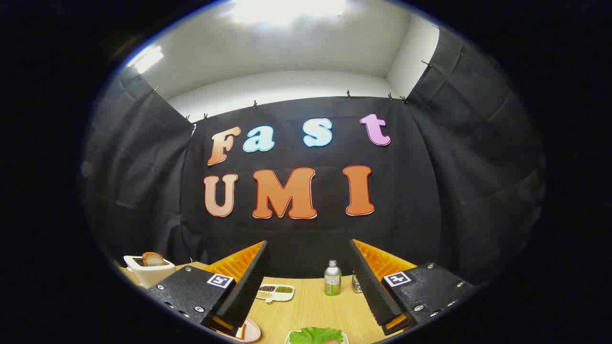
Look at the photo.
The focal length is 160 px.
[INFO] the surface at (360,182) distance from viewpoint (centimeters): 87.8
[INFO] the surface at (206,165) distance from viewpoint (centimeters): 103.9
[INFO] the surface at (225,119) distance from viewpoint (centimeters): 123.1
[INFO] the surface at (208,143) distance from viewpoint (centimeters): 112.7
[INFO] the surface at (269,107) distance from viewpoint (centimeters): 122.3
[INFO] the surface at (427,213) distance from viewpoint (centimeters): 72.1
